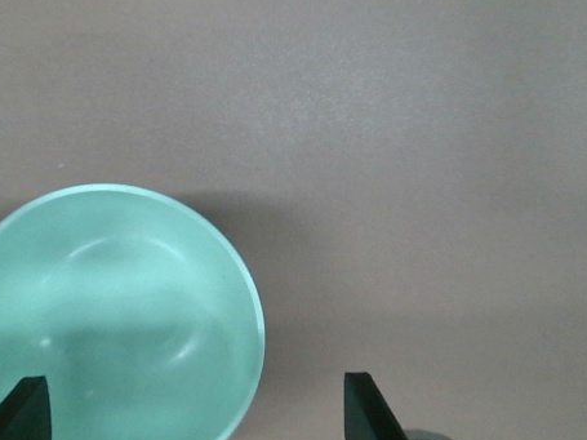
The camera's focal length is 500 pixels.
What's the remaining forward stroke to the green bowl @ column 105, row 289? 9.1 cm
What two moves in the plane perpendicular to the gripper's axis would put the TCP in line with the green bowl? Left 5.2 cm / up 0.5 cm
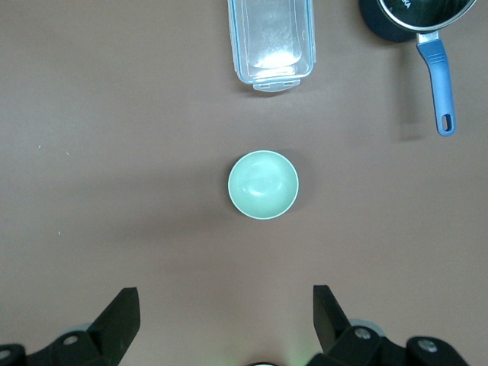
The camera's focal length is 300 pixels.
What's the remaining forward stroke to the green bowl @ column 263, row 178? 44.6 cm
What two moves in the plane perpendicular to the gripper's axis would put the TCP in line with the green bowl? Right 5.1 cm / up 1.9 cm
